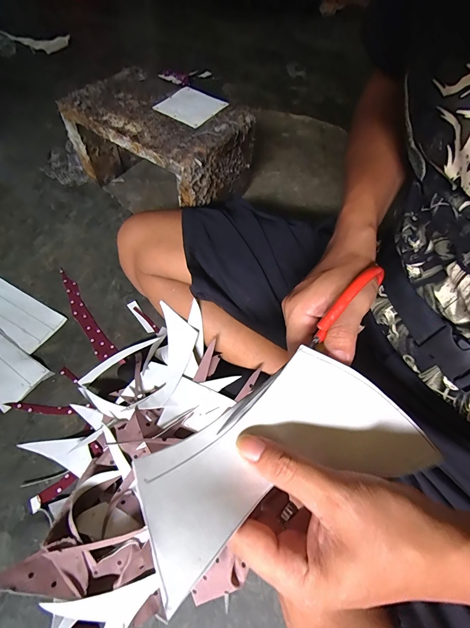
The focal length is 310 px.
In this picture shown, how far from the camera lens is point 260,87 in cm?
97.2

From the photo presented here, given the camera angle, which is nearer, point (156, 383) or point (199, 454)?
point (199, 454)

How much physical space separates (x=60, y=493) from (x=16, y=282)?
1.232ft

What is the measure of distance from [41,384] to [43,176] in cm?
51.3

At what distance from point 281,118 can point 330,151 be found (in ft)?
0.626

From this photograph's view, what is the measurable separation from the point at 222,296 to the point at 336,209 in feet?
1.452

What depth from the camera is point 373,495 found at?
17.1cm

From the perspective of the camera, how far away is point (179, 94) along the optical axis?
604 mm

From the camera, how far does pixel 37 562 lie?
1.136ft

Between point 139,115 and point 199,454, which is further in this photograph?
point 139,115

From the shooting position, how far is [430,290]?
0.903ft

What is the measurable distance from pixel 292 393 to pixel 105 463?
0.295 meters

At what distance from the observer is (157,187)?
2.359 feet

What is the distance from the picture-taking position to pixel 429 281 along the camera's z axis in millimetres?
276

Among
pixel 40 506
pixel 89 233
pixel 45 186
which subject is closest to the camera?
pixel 40 506

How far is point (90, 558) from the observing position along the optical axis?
0.327 m

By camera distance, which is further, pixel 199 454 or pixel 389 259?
pixel 389 259

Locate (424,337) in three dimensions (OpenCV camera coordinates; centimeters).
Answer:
(17.4, 2.1, 28.6)

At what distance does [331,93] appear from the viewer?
3.214 ft

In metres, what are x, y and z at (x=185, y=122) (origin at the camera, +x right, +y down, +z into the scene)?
(-0.089, -0.342, 0.559)

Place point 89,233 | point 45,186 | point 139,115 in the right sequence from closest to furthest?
point 139,115, point 89,233, point 45,186

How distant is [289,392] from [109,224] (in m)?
0.574

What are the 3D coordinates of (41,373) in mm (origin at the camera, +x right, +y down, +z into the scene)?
(-301, 93, 487)
